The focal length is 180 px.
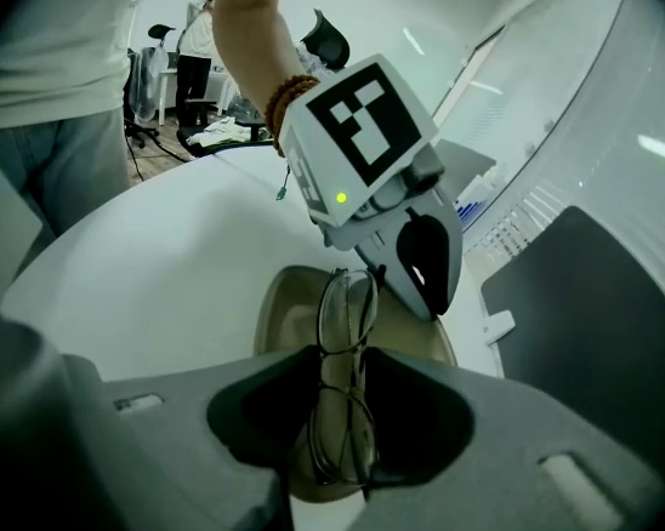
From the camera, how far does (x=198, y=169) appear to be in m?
0.251

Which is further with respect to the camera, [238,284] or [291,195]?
[291,195]

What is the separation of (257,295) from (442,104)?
7.321ft

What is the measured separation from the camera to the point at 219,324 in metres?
0.146

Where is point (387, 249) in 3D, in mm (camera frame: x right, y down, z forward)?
(42, -12, 136)

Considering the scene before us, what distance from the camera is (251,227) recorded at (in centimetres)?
22.4

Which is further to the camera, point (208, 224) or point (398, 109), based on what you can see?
point (208, 224)

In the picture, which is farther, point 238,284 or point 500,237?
point 500,237

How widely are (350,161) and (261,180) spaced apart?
0.268 metres

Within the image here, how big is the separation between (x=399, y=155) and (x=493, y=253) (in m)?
0.411

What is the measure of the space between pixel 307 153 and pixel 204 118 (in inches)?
67.65

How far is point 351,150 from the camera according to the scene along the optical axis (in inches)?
3.17

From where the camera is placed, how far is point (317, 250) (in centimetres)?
24.1

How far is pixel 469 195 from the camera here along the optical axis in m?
0.402

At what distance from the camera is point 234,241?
20.1 centimetres

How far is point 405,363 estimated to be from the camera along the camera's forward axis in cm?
7.5

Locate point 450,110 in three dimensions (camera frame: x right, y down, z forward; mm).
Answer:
(857, -1133, 922)
